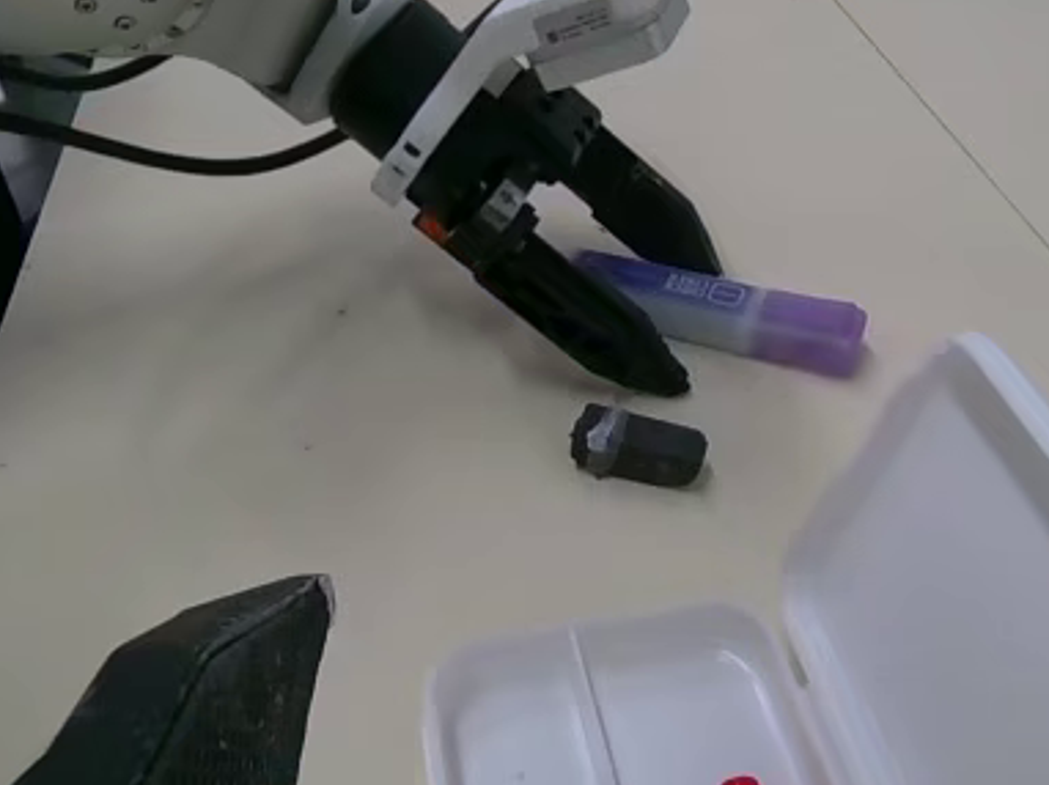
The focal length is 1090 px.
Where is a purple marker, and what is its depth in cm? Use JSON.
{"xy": [701, 308], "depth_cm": 36.2}
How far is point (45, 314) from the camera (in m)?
0.378
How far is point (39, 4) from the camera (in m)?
0.271
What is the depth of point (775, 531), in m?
0.313
